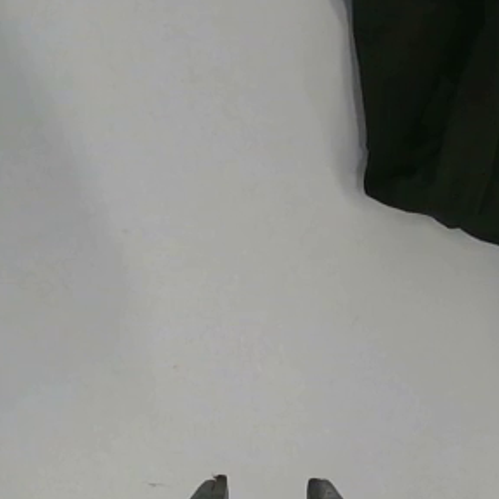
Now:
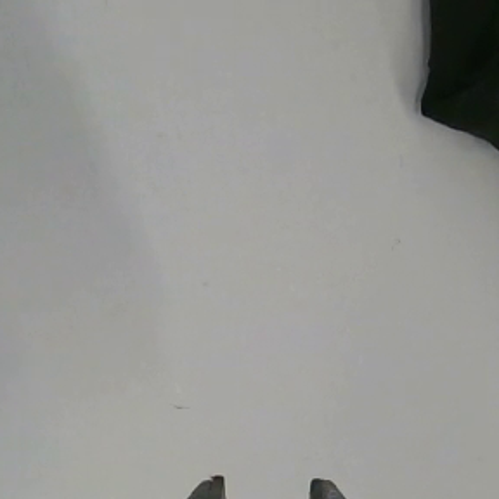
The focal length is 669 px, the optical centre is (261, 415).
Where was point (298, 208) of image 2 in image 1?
[249, 289]
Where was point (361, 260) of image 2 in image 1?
[314, 335]
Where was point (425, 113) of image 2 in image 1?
[368, 193]
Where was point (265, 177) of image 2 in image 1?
[215, 261]
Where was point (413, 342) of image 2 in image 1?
[370, 410]
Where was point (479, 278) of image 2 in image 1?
[432, 345]
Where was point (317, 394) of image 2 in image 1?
[277, 467]
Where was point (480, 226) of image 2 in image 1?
[430, 295]
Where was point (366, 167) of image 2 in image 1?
[314, 246]
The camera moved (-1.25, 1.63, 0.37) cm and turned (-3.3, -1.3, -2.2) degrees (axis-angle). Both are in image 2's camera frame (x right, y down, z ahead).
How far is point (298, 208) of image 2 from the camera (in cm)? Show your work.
Match in image 1: (249, 289)
Lens distortion: small
With the camera's turn undone = (249, 289) rotated by (3.3, 1.3, 2.2) degrees = (270, 249)
Shift in y = 249 - 208 = 41 px
Pixels from centre = 249 - 415 = -166 px
Depth = (focal length * move down - pixels from centre * move ahead) / shift = (669 * 1.63 - (-166) * 0.37) / 41 = (1090.47 - (-61.42)) / 41 = 1151.89 / 41 = 28.1 cm
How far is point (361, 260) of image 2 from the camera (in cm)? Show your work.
Match in image 1: (314, 335)
Lens distortion: small
With the camera's turn undone = (314, 335) rotated by (3.3, 1.3, 2.2) degrees = (334, 298)
Shift in y = 298 - 260 = 38 px
Pixels from centre = 298 - 415 = -117 px
Depth = (focal length * move down - pixels from centre * move ahead) / shift = (669 * 1.63 - (-117) * 0.37) / 38 = (1090.47 - (-43.29)) / 38 = 1133.76 / 38 = 29.8 cm
